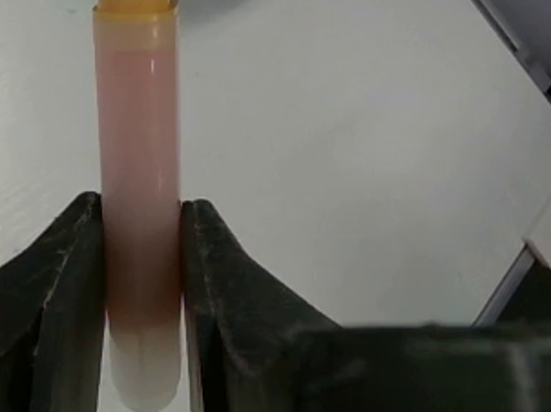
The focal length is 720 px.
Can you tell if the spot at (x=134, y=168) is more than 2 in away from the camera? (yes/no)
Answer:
Yes.
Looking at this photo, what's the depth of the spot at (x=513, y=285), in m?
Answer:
0.49 m.
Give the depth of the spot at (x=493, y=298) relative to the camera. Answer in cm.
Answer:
47 cm.
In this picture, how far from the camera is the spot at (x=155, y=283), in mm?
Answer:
132 mm.
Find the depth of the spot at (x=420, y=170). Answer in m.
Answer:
0.47 m.
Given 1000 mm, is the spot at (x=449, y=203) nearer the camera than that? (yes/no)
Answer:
Yes.
